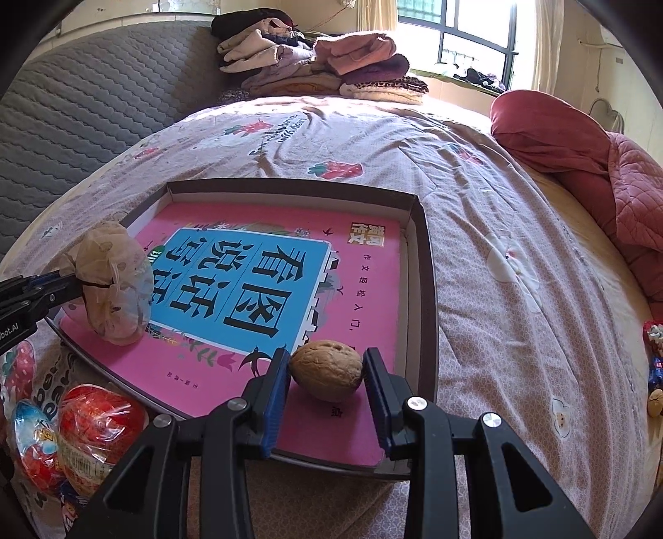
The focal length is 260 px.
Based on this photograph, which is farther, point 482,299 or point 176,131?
point 176,131

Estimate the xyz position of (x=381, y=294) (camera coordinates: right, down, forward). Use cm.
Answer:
(3.6, 0.3, 17.4)

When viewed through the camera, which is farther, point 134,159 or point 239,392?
point 134,159

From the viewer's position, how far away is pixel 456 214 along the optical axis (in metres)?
0.255

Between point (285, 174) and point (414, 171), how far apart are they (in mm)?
181

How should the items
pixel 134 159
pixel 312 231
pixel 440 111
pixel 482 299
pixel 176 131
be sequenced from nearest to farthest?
pixel 482 299 < pixel 312 231 < pixel 134 159 < pixel 176 131 < pixel 440 111

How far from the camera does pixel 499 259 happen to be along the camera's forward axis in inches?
7.67

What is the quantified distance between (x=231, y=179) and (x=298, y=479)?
0.280 m

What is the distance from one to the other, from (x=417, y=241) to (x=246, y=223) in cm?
15.9

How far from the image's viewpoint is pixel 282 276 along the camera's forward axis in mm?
187

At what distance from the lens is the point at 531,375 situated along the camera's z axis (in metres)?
0.124

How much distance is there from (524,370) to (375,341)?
0.359 feet

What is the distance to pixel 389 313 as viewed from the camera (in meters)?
0.163

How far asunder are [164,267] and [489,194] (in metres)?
0.398

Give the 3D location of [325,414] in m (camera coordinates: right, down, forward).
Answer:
(-0.002, 0.063, 0.118)

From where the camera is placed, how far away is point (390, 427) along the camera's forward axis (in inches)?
2.67

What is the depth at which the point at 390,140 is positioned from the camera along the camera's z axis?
39.9cm

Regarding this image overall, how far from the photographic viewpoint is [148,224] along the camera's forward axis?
0.244 meters

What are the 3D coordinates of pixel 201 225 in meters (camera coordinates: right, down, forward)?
(-0.133, -0.067, 0.236)

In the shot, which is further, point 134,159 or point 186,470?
point 134,159

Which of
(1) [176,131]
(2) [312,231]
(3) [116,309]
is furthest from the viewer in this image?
(1) [176,131]

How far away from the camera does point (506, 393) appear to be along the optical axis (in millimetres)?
123

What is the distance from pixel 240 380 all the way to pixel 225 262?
0.341ft
